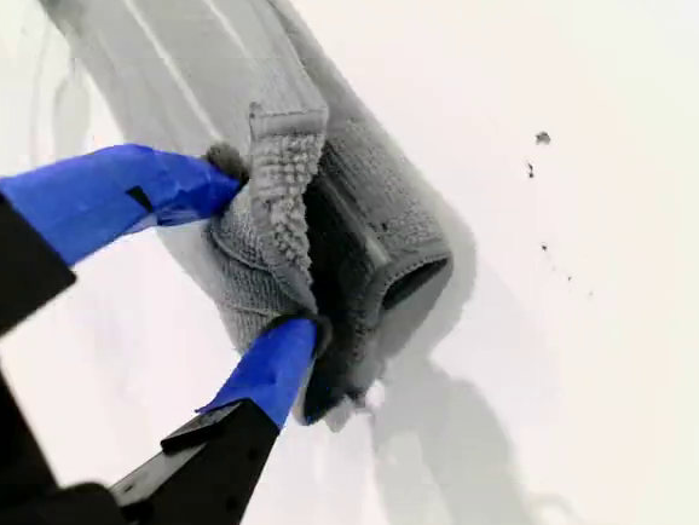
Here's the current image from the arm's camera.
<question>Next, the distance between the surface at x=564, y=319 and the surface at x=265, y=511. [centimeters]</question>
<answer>14.7</answer>
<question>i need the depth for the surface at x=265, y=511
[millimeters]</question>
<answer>223</answer>
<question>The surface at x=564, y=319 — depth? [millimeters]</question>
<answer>147</answer>
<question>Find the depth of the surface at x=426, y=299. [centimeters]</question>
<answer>17.5</answer>
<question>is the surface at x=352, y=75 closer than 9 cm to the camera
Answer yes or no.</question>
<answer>No</answer>
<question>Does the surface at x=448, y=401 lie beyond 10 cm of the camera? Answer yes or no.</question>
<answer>Yes</answer>
